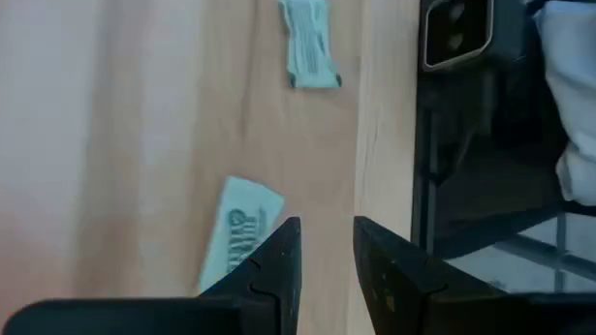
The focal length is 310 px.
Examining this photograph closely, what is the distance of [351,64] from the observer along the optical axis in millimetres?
188

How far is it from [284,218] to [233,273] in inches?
4.00

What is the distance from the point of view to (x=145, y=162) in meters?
0.144

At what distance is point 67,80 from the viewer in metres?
0.135

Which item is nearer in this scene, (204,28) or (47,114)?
(47,114)

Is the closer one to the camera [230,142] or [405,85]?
[230,142]

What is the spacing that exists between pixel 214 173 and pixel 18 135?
0.080 metres

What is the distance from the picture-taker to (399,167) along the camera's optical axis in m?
0.197

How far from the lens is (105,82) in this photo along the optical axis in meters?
0.140

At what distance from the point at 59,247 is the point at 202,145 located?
7.4 cm

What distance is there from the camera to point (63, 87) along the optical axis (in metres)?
0.134

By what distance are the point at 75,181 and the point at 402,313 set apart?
0.138 m

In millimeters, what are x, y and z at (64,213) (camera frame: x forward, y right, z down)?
(131, -99, 20)

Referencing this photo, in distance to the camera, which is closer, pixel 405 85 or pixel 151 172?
pixel 151 172

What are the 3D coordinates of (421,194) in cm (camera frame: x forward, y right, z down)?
(20.2, 7.9, 1.7)

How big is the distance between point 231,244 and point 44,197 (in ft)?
0.268

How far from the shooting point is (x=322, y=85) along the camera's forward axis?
0.583ft

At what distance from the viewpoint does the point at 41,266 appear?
12.7cm

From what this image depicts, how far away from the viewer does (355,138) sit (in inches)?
7.35

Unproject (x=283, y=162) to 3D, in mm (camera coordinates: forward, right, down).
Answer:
(169, -8, -3)

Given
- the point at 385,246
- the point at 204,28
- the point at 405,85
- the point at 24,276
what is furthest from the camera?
the point at 405,85

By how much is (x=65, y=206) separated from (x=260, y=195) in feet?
0.280

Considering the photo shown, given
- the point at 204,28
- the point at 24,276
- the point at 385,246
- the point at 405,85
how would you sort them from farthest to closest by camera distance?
the point at 405,85
the point at 204,28
the point at 24,276
the point at 385,246
